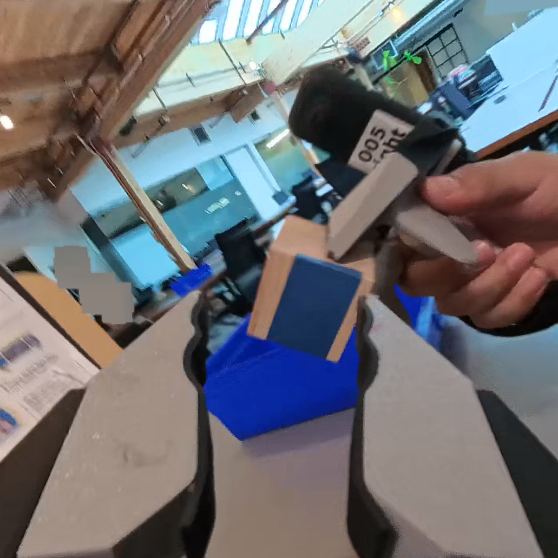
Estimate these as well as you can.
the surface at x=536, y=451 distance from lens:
7.4 centimeters
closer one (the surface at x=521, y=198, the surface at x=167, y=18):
the surface at x=521, y=198
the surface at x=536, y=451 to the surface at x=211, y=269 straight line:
353.0 centimeters
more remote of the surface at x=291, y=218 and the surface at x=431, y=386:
the surface at x=291, y=218
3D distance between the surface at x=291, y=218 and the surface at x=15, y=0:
438.3 centimeters
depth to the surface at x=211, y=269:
355.6 centimeters
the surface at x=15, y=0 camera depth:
358.2 centimeters
